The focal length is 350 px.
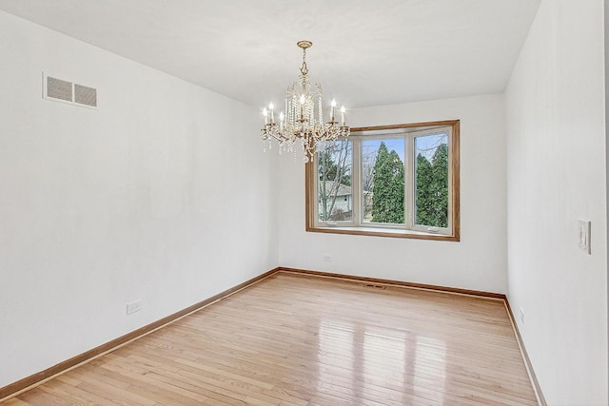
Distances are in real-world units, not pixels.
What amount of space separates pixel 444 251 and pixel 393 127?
1.79m

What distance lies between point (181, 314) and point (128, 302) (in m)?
0.69

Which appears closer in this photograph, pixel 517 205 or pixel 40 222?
pixel 40 222

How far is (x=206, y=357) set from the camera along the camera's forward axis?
2807 millimetres

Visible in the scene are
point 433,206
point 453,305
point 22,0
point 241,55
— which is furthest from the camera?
point 433,206

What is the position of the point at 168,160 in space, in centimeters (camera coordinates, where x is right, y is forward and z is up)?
(-139, 355, 44)

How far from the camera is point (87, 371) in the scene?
2.62 m

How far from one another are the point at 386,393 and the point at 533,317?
1160mm

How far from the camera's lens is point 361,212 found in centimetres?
538

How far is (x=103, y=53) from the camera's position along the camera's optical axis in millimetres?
2887

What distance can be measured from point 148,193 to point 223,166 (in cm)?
116

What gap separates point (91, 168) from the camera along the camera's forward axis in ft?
9.21

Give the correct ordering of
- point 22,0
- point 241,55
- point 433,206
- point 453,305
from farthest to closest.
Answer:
point 433,206, point 453,305, point 241,55, point 22,0

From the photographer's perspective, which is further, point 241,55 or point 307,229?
point 307,229

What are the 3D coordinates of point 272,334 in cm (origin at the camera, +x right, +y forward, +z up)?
(-30, 326, -123)

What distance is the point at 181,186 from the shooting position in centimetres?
370

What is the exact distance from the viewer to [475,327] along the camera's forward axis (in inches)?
133

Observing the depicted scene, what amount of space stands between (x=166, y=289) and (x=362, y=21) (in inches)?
119

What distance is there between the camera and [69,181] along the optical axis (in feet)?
8.71

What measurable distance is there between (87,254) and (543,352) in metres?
3.31

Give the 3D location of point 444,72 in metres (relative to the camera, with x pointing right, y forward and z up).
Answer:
(1.39, 3.43, 1.29)

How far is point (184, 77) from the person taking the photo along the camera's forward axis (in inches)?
142

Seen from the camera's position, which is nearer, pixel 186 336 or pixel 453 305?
pixel 186 336
